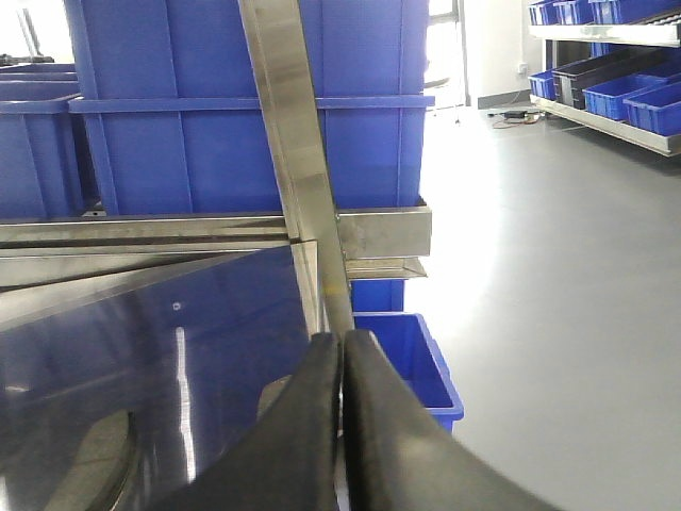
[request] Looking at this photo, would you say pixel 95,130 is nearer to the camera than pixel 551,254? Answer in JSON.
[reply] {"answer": true}
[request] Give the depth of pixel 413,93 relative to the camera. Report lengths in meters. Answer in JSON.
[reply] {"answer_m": 0.69}
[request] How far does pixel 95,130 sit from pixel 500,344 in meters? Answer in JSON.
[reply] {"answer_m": 1.42}
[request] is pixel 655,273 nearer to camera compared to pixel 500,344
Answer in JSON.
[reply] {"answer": false}
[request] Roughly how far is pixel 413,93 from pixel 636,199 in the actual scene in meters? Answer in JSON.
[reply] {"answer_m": 2.35}
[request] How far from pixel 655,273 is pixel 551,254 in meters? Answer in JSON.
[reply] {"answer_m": 0.38}
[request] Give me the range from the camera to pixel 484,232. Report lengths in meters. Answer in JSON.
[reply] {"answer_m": 2.53}
